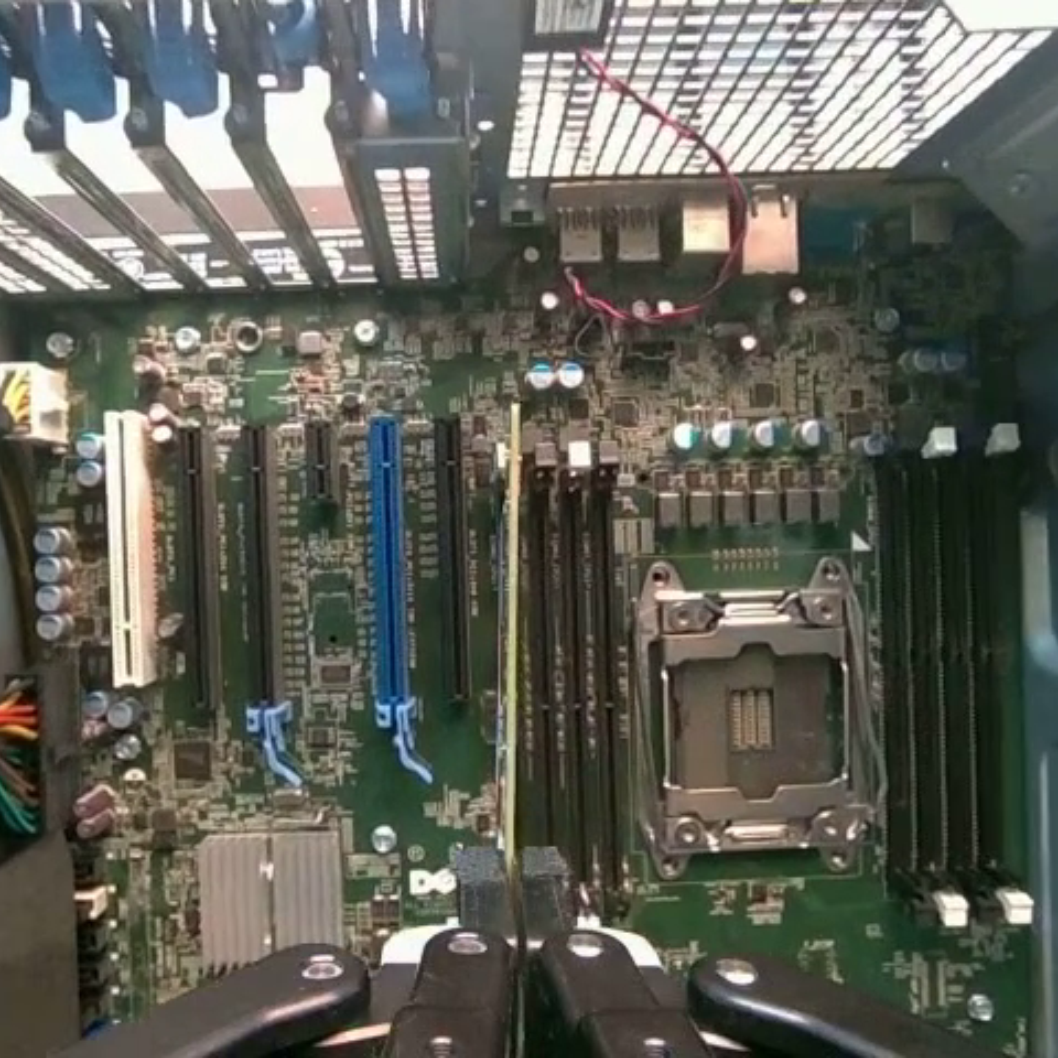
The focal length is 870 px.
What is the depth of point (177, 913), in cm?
28.2
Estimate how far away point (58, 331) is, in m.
0.282
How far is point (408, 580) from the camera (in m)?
0.282
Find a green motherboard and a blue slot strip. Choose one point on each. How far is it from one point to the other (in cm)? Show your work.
Green motherboard: pixel (261, 754), depth ≈ 28.2 cm
Blue slot strip: pixel (393, 706), depth ≈ 27.2 cm
Difference in the image plane ≈ 4.7 cm
Depth difference = 28.2 - 27.2 = 1.0 cm
Total distance = sqrt(difference in the image plane^2 + depth difference^2) = sqrt(4.7^2 + 1.0^2) = 4.8 cm
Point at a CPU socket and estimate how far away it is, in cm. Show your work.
Location: (746, 673)
Edge pixels: (745, 592), (756, 850)
Apparent size = sqrt((756 - 745)^2 + (850 - 592)^2) = 258 px
True size ≈ 8.3 cm
Depth = focal length * true size / apparent size = 870 * 8.3 / 258 = 28.0 cm
